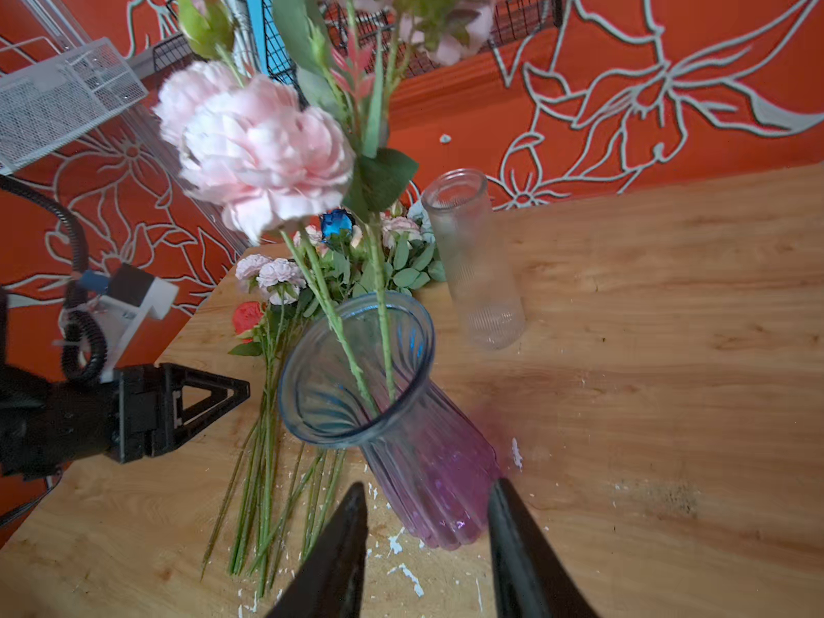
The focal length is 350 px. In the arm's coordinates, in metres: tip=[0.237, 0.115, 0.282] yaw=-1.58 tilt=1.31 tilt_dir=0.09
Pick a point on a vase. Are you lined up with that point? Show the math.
Vase: pixel (429, 456)
Going straight down, the gripper lands: below the picture
Offset right in the picture ≈ -0.045 m
Offset up in the picture ≈ 0.072 m
Picture right, in the arm's axes = (cos(yaw), sin(yaw)) = (cos(-1.58), sin(-1.58)) = (-0.009, -1.000)
Picture up, in the arm's axes = (-sin(yaw), cos(yaw)) = (1.000, -0.009)
Move = offset right · picture right + offset up · picture up = -0.045 · (-0.009, -1.000) + 0.072 · (1.000, -0.009) = (0.072, 0.044) m
New position = tip + move = (0.237, 0.115) + (0.072, 0.044) = (0.309, 0.159) m
Length of the move = √(0.072² + 0.044²) = 0.084 m
Lined up (within 0.02 m)? 0.084 ≥ 0.02, so no
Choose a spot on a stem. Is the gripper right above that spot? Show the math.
Stem: pixel (371, 226)
Going straight down, the gripper lands: below the picture
Offset right in the picture ≈ -0.031 m
Offset up in the picture ≈ 0.137 m
Picture right, in the arm's axes = (cos(yaw), sin(yaw)) = (cos(-1.58), sin(-1.58)) = (-0.009, -1.000)
Picture up, in the arm's axes = (-sin(yaw), cos(yaw)) = (1.000, -0.009)
Move = offset right · picture right + offset up · picture up = -0.031 · (-0.009, -1.000) + 0.137 · (1.000, -0.009) = (0.137, 0.030) m
New position = tip + move = (0.237, 0.115) + (0.137, 0.030) = (0.374, 0.145) m
Length of the move = √(0.137² + 0.030²) = 0.140 m
Lined up (within 0.02 m)? 0.140 ≥ 0.02, so no
